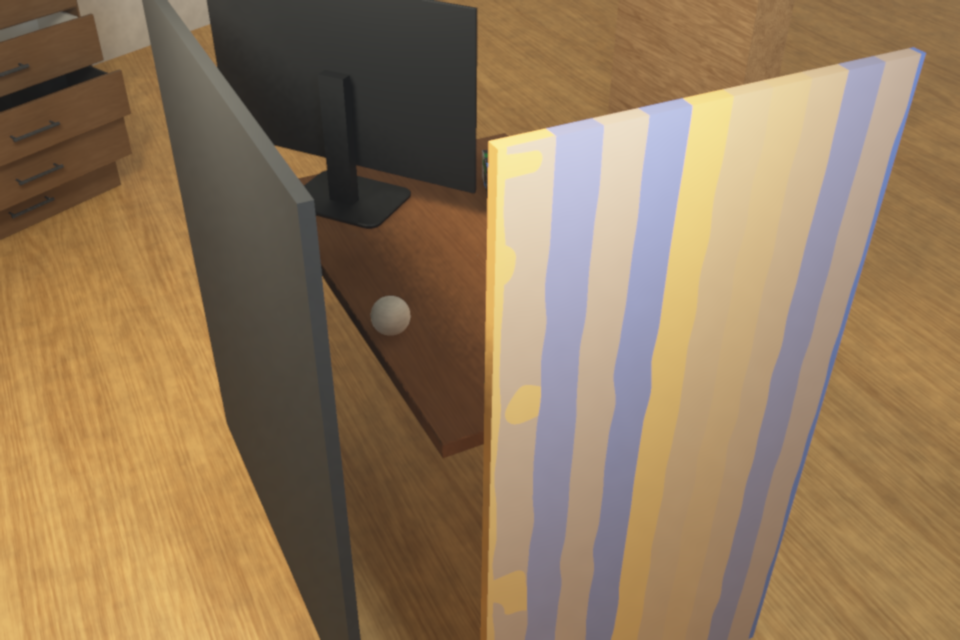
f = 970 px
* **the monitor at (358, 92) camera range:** 1.84 m.
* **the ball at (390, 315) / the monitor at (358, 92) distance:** 0.50 m.
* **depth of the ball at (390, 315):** 1.60 m.
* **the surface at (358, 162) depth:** 1.93 m.
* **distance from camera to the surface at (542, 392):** 1.21 m.
